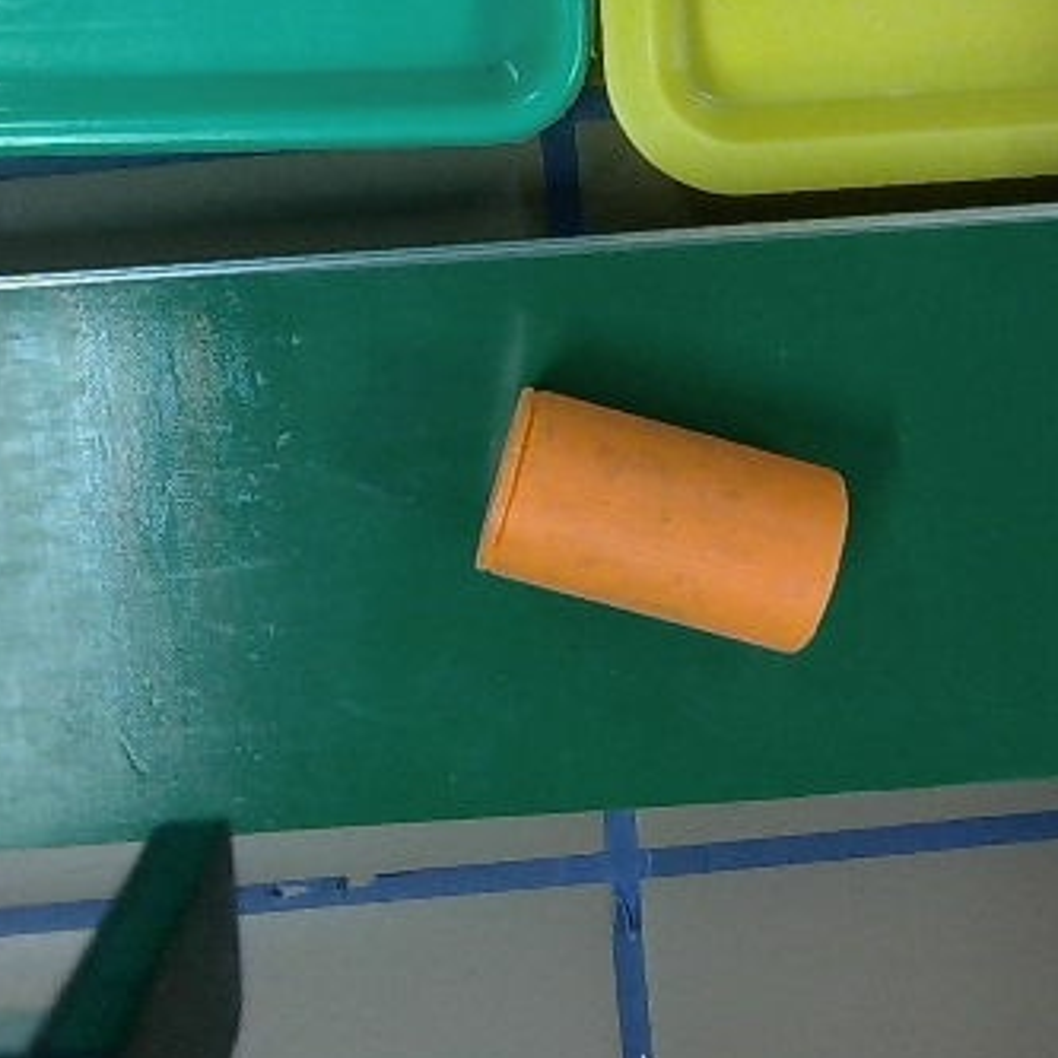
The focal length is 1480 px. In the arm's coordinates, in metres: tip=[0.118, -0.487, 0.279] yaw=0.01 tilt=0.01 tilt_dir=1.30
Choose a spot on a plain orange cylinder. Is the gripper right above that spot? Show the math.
Plain orange cylinder: at (646, 519)
Where the gripper would land: (616, 477)
Gap right in the picture: about 0.007 m
Gap up in the picture: about -0.010 m
Picture right, in the arm's axes = (cos(yaw), sin(yaw)) = (cos(0.01), sin(0.01)) = (1.000, 0.010)
Picture up, in the arm's axes = (-sin(yaw), cos(yaw)) = (-0.010, 1.000)
Move = gap right * picture right + gap up * picture up = 0.007 * (1.000, 0.010) + (-0.010) * (-0.010, 1.000) = (0.007, -0.010) m
New position = tip + move = (0.118, -0.487) + (0.007, -0.010) = (0.125, -0.497) m
Length of the move = sqrt(0.007^2 + (-0.010)^2) = 0.012 m
Lined up (within 0.02 m)? 0.012 < 0.02, so yes
